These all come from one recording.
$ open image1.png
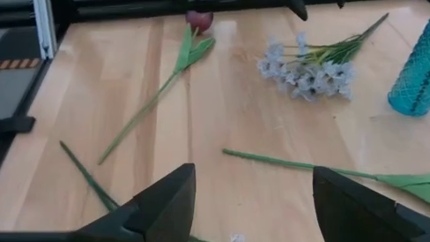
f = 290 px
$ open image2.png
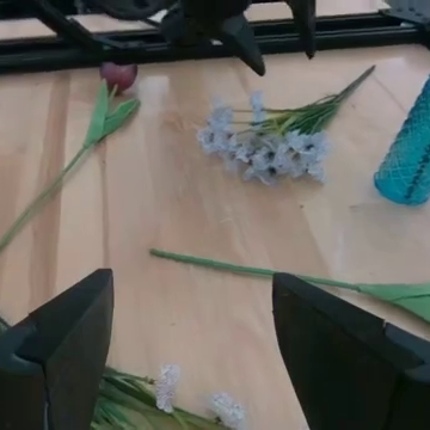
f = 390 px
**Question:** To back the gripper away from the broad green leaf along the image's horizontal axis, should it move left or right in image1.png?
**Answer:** Left.

